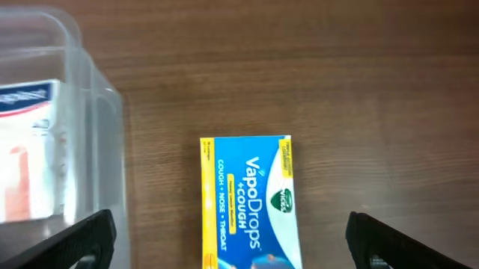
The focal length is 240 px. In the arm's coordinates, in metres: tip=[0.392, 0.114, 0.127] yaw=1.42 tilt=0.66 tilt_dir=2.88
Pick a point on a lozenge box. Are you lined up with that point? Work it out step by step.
Lozenge box: pixel (250, 226)
Where the gripper would land if lowered straight down: (225, 205)
Gap right in the image ≈ 0.021 m
Gap up in the image ≈ -0.016 m
Image right, in the arm's axes = (cos(yaw), sin(yaw)) = (cos(1.42), sin(1.42)) = (0.150, 0.989)
Image up, in the arm's axes = (-sin(yaw), cos(yaw)) = (-0.989, 0.150)
Move = gap right · image right + gap up · image up = 0.021 · (0.150, 0.989) + (-0.016) · (-0.989, 0.150) = (0.019, 0.018) m
New position = tip + move = (0.392, 0.114) + (0.019, 0.018) = (0.411, 0.132) m
Distance to move = √(0.019² + 0.018²) = 0.026 m
Lined up (within 0.02 m)? 0.026 ≥ 0.02, so no
